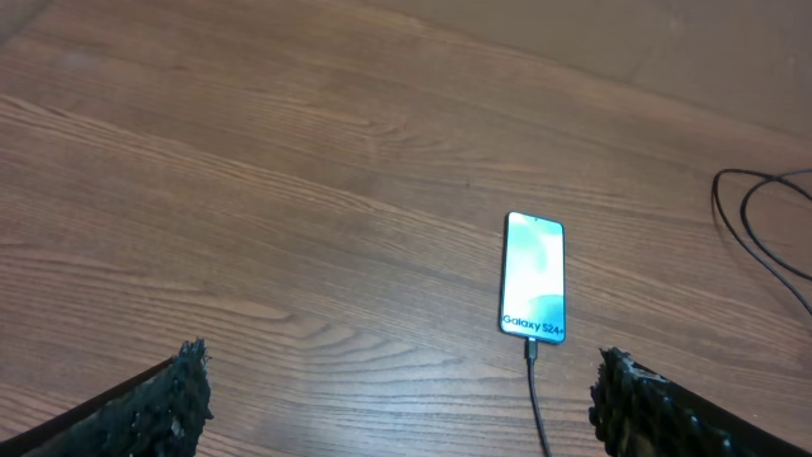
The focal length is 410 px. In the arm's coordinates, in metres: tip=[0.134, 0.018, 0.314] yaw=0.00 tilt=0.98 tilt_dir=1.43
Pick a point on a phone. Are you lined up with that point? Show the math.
Phone: at (534, 293)
Where the gripper would land if lowered vertically: (330, 436)
Gap right in the image ≈ 0.218 m
Gap up in the image ≈ 0.150 m
Image right, in the arm's axes = (cos(yaw), sin(yaw)) = (cos(0.00), sin(0.00)) = (1.000, 0.000)
Image up, in the arm's axes = (-sin(yaw), cos(yaw)) = (0.000, 1.000)
Move = gap right · image right + gap up · image up = 0.218 · (1.000, 0.000) + 0.150 · (0.000, 1.000) = (0.218, 0.150) m
New position = tip + move = (0.134, 0.018) + (0.218, 0.150) = (0.352, 0.168) m
Distance to move = √(0.218² + 0.150²) = 0.265 m
Lined up (within 0.02 m)? 0.265 ≥ 0.02, so no
